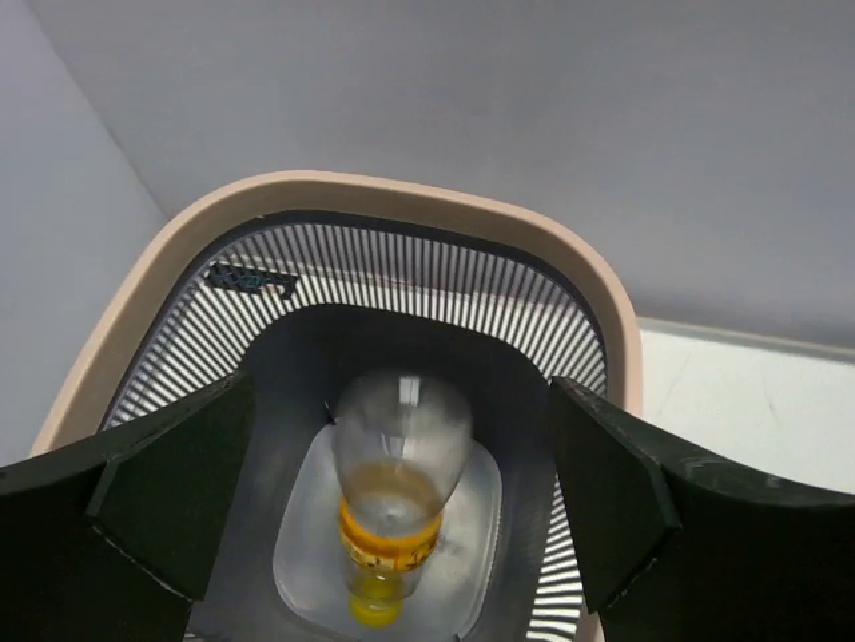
### Please provide the camera-relative position of the black label as an (x, y, z) triple in metres, using the convention x right, y down, z forward.
[-0.112, -0.030, 0.303]

